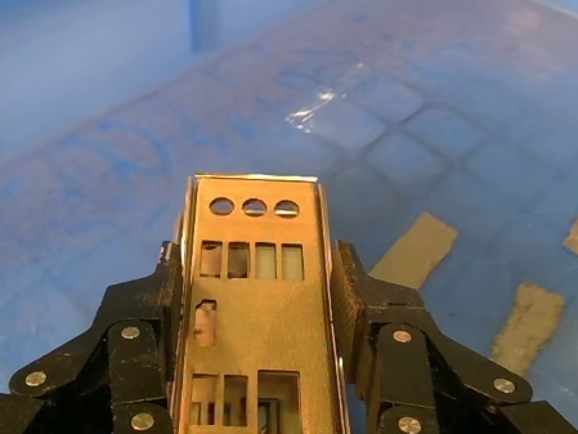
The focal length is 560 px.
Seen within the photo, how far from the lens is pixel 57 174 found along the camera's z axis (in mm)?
241

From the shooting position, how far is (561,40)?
0.335 meters

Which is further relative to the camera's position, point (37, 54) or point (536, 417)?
point (37, 54)

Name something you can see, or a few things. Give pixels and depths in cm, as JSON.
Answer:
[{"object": "plate", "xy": [252, 327], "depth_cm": 15.3}]

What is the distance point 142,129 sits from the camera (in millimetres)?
265

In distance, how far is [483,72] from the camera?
12.19 inches

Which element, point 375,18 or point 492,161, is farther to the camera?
point 375,18

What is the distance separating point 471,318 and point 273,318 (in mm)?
81

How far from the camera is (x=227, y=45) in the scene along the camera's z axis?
1.030ft

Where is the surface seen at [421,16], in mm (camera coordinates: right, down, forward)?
(77, -118, 349)

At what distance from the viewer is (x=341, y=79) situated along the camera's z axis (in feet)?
0.985

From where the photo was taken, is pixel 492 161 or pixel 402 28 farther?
pixel 402 28

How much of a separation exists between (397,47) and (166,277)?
230mm

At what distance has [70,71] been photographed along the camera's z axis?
254 mm

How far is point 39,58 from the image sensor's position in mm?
241

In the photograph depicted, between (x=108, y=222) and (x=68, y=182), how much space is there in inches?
1.25

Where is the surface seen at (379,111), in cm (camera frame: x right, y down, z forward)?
(4.3, -5.1, 28.3)

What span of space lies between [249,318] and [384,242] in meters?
0.085
